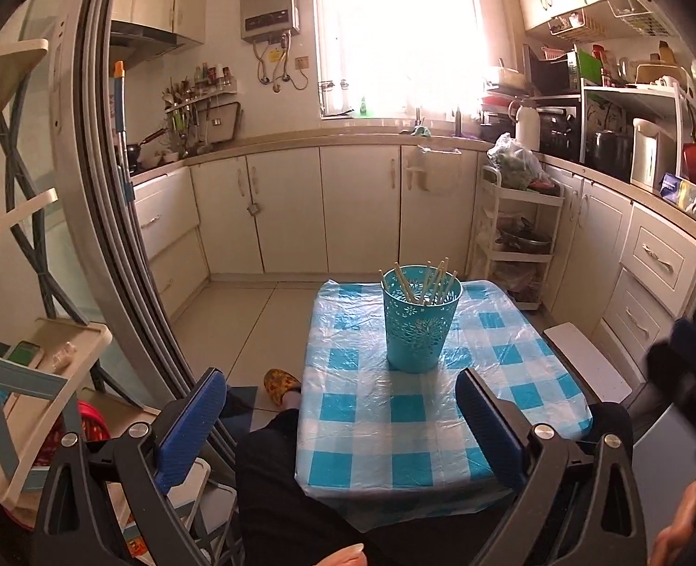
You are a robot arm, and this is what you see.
### How much is the distance from the blue-and-white checked cloth at (387, 429) to the white rolling cart at (517, 249), in centimetres?
105.0

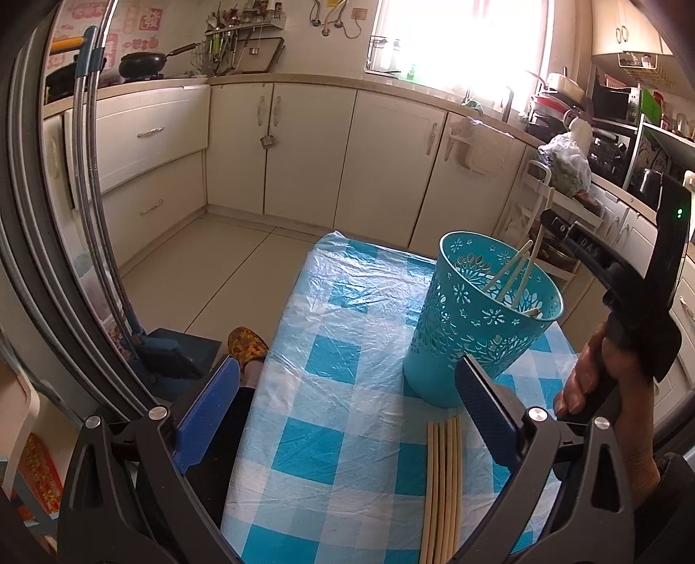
### How much is the distance from the turquoise perforated plastic holder at (478, 321) to the surface at (524, 269), in centimetres?
11.7

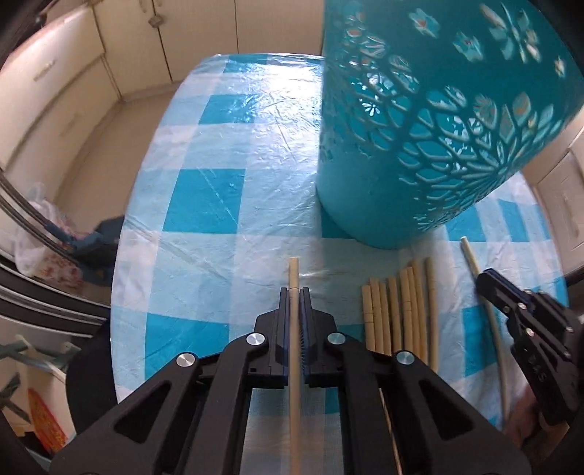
### How much is the distance from the single pale chopstick at (293, 271) to the teal cut-out basket at (430, 120), in centimetres?
10.6

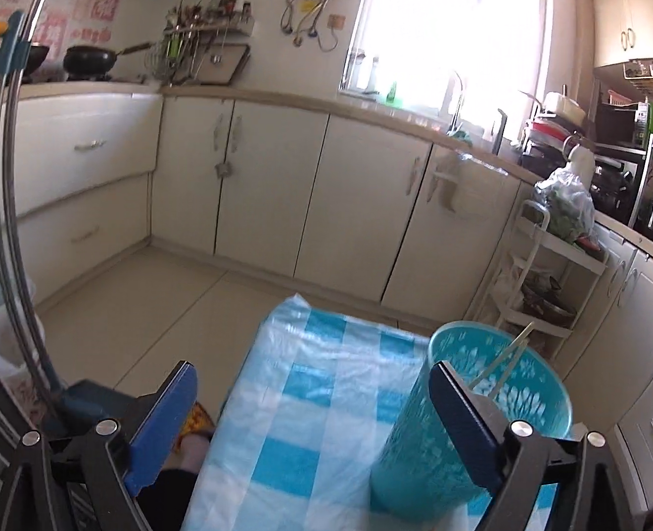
### How much is the distance from the surface at (433, 34) to the white trolley at (541, 275), in centimetres?
133.0

